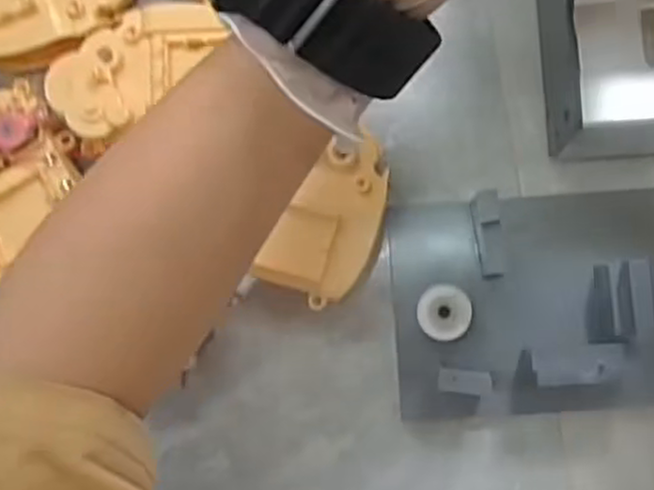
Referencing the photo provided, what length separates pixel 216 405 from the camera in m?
0.39

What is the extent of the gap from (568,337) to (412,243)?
91 mm

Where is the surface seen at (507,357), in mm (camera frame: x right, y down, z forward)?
(90, 55, 359)

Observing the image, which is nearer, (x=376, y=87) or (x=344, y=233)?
(x=376, y=87)

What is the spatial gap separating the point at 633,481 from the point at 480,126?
19.5 cm

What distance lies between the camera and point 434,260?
372 mm

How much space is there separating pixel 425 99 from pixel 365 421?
169mm

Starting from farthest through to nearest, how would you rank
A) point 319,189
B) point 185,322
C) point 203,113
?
1. point 319,189
2. point 185,322
3. point 203,113

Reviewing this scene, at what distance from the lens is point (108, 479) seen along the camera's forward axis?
215 mm

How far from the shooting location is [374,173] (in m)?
0.36

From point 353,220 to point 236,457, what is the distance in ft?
0.45

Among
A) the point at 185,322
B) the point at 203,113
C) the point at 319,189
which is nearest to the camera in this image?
the point at 203,113

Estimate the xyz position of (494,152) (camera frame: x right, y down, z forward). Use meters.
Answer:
(0.089, -0.049, 0.379)

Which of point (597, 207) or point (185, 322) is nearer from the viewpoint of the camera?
point (185, 322)

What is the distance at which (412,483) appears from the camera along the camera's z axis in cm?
37.2

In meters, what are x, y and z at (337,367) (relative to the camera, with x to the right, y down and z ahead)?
(0.007, 0.062, 0.382)

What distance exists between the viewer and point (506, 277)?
0.36 metres

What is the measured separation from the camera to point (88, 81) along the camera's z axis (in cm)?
38.0

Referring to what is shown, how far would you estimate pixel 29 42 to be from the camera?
38.8 cm

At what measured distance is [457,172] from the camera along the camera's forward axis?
379mm

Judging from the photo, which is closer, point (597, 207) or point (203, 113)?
point (203, 113)

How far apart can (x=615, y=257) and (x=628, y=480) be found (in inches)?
4.37

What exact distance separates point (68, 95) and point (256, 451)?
20.1 cm
